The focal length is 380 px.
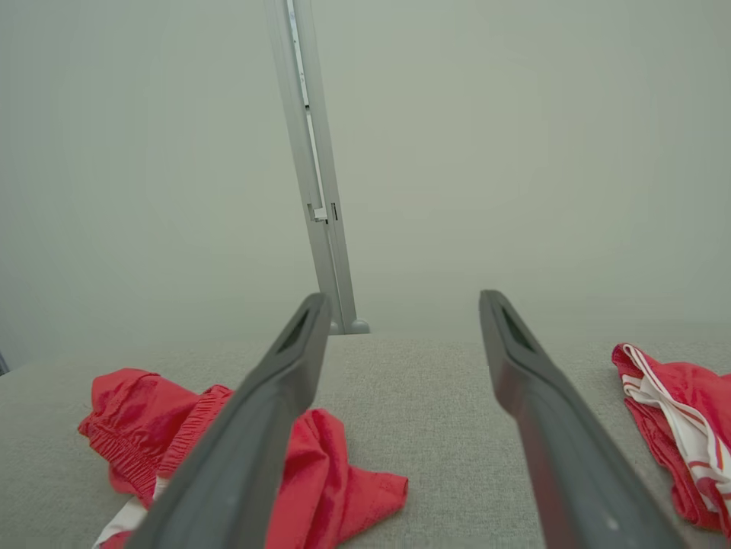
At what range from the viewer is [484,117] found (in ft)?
2.152

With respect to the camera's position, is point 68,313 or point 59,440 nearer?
point 59,440

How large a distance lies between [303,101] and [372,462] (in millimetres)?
634

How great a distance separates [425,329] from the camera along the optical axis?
0.813 meters

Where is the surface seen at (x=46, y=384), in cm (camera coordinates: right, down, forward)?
(-40.5, 14.0, 49.3)

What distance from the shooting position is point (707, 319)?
0.696m

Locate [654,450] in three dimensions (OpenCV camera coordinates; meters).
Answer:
(0.210, 0.128, 0.256)

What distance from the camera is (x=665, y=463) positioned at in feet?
0.800

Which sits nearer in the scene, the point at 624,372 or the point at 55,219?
the point at 624,372

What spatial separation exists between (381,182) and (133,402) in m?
0.553

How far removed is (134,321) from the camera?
0.932 meters

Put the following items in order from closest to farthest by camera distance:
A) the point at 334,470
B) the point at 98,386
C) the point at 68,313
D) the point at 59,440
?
the point at 334,470
the point at 98,386
the point at 59,440
the point at 68,313

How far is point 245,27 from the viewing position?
67.7cm

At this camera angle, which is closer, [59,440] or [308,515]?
[308,515]

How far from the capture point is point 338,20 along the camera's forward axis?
0.650 meters

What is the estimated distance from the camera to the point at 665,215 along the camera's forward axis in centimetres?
65.2

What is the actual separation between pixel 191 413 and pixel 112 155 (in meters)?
0.751

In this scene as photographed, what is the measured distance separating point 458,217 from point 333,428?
53.1cm

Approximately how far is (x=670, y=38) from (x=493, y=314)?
0.777m

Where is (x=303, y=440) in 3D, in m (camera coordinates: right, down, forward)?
(-0.041, 0.110, 0.253)

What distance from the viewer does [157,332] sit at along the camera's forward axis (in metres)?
0.931

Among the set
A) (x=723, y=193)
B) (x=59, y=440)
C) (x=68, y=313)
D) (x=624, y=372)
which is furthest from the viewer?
(x=68, y=313)

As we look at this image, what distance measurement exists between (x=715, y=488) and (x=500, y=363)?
22.8 centimetres
